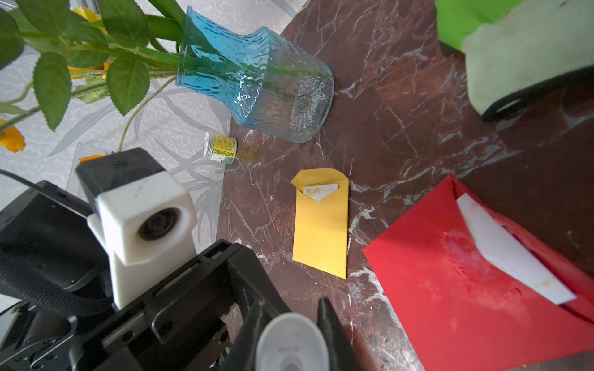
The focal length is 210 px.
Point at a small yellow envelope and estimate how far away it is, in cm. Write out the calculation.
Location: (320, 217)
Edge pixels: (317, 268), (320, 168)
Size in the image = √((320 − 317)² + (268 − 168)²) = 100 px
Physical size ≈ 12.7 cm
Depth = focal length × physical size ÷ size in the image = 210 × 12.7 ÷ 100 = 26.7 cm
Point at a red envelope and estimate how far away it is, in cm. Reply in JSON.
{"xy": [479, 322], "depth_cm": 14.5}
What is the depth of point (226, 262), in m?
0.151
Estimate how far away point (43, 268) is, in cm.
13.6
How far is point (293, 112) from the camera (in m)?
0.289
